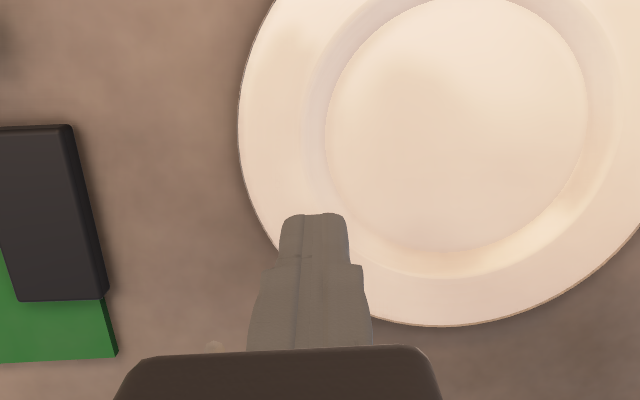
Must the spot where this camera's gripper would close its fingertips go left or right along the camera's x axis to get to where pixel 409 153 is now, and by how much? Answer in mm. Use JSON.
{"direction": "right", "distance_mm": 48}

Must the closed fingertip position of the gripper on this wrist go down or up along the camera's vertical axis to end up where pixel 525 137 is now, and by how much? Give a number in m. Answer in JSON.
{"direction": "up", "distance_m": 0.045}

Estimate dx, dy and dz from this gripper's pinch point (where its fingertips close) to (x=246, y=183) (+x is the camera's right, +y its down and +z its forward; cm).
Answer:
(-3.6, -2.1, 7.6)

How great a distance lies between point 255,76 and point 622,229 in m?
0.21

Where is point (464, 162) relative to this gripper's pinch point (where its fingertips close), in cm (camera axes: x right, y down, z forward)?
(7.7, -3.2, 8.1)

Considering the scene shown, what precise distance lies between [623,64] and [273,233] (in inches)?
7.42

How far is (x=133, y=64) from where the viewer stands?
0.24 meters

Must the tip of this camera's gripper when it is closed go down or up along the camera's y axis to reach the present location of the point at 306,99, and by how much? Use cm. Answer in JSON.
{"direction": "up", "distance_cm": 6.1}

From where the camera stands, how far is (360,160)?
249 millimetres

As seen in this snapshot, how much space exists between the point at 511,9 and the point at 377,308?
0.17m

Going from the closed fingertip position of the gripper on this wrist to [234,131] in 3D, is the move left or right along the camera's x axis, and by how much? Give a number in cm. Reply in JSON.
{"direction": "left", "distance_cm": 4.3}

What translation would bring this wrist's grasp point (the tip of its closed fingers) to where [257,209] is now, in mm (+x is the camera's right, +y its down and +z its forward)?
(-31, -8, 82)

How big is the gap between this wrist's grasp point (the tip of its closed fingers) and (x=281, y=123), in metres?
0.08

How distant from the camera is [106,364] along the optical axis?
0.30 metres

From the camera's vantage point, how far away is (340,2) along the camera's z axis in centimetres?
21.4

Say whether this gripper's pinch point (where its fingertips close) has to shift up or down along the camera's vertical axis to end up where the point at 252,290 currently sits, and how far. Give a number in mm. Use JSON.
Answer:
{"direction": "down", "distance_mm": 41}

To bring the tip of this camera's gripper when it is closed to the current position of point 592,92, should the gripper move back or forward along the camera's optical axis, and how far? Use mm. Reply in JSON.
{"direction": "forward", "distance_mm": 66}

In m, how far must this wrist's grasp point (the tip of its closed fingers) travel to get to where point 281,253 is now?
0.03

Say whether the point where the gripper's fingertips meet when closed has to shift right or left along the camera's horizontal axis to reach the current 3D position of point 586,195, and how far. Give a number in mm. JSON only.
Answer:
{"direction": "right", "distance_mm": 141}

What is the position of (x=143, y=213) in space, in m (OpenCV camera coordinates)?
(-0.098, 0.008, 0.266)
